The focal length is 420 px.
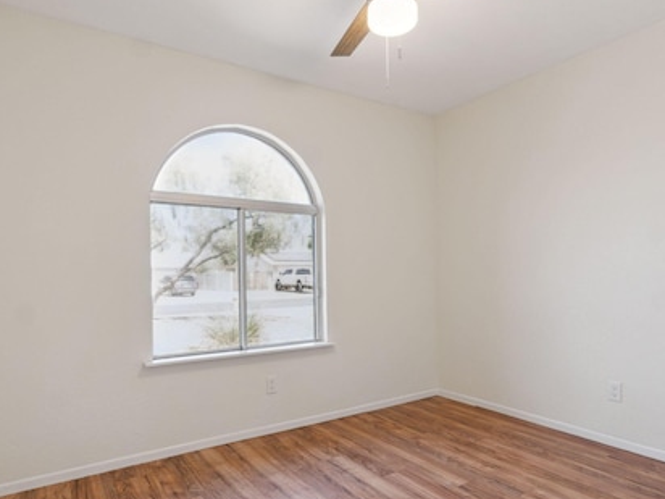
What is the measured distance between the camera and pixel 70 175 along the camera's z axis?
8.28ft

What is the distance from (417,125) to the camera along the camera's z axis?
4.03 metres

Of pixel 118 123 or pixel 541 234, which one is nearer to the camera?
pixel 118 123

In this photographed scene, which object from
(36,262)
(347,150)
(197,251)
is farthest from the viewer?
(347,150)

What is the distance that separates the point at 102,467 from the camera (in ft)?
8.12

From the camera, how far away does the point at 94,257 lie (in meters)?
2.56

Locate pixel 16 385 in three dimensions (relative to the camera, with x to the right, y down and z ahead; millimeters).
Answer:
(-1710, 743, 2300)

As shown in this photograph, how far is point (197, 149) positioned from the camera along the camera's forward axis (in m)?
3.06

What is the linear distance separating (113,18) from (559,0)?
2.52 meters

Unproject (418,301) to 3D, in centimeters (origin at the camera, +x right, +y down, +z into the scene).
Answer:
(81, 49, 393)

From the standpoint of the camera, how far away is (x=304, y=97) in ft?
11.1

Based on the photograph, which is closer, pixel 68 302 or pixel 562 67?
pixel 68 302

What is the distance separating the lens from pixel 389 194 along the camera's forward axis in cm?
381

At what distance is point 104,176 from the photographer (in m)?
2.62

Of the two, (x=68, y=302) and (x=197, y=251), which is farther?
(x=197, y=251)

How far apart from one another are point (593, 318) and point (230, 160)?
2.80m

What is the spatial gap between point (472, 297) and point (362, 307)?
3.25ft

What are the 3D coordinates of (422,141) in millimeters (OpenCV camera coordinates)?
(854, -1010, 4056)

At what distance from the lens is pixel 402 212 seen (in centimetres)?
388

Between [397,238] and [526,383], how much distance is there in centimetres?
160

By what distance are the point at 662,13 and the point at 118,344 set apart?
3771 mm

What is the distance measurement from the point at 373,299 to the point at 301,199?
3.45 ft

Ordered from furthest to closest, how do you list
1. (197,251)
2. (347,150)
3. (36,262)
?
(347,150) → (197,251) → (36,262)
